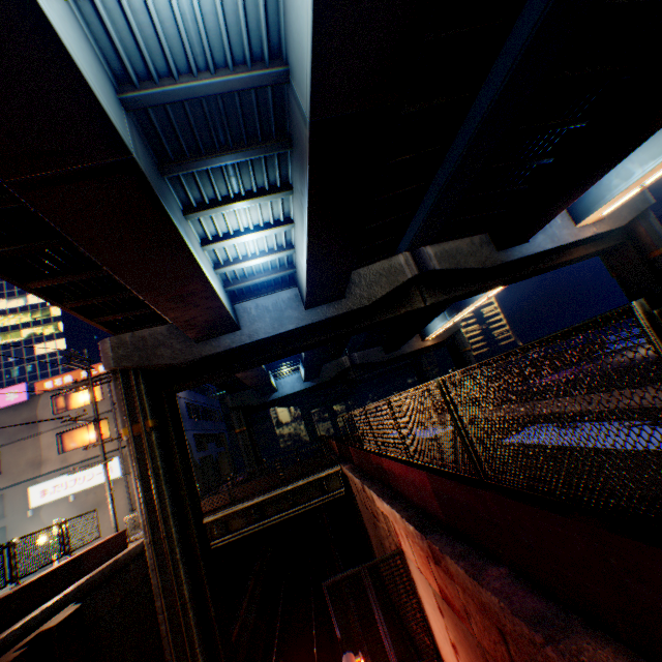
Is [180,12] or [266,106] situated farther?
[266,106]

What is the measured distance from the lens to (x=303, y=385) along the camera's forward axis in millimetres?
41312

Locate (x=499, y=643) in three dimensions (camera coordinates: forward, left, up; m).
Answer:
(3.93, -1.99, -3.71)

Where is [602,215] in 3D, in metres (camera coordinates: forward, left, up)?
(19.23, -15.78, 6.70)

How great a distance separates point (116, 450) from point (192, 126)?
25.7 metres

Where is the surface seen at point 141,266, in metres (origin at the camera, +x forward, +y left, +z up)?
(8.95, 5.13, 1.75)

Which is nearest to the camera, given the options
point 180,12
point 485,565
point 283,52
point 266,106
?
point 485,565

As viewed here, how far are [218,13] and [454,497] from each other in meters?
8.56

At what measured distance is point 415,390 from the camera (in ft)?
15.7

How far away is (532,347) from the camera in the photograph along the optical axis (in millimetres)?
2334

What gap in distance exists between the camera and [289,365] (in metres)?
35.1

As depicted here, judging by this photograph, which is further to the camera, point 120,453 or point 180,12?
point 120,453

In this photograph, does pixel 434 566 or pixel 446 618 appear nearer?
pixel 434 566

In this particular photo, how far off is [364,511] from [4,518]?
86.3 feet

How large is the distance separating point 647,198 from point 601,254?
4000 millimetres

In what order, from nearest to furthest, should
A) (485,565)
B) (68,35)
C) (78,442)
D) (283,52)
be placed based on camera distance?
(485,565)
(68,35)
(283,52)
(78,442)

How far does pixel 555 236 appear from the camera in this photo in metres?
19.1

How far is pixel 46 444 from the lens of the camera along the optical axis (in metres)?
24.6

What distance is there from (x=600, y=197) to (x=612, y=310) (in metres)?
21.6

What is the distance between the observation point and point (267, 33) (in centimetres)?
620

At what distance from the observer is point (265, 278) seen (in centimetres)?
1481

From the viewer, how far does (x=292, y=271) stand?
15062mm

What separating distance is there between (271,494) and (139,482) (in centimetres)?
597
